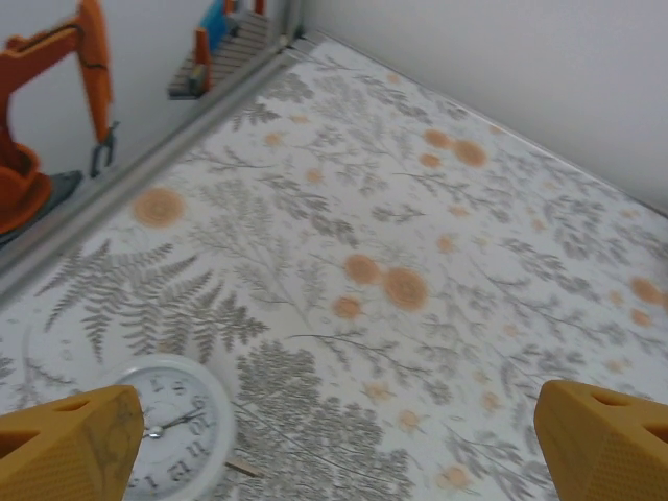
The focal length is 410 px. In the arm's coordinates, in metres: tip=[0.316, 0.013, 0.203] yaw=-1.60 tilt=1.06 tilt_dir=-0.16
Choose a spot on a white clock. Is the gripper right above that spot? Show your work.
White clock: at (167, 428)
Going straight down, the gripper lands at: (267, 485)
Gap right in the image ≈ -0.061 m
Gap up in the image ≈ 0.025 m
Image right, in the arm's axes = (cos(yaw), sin(yaw)) = (cos(-1.60), sin(-1.60)) = (-0.029, -1.000)
Image up, in the arm's axes = (-sin(yaw), cos(yaw)) = (1.000, -0.029)
Move = gap right * image right + gap up * image up = -0.061 * (-0.029, -1.000) + 0.025 * (1.000, -0.029) = (0.027, 0.060) m
New position = tip + move = (0.316, 0.013) + (0.027, 0.060) = (0.343, 0.073) m
Distance to move = sqrt(0.027^2 + 0.060^2) = 0.066 m
Lined up (within 0.02 m)? 0.066 >= 0.02, so no
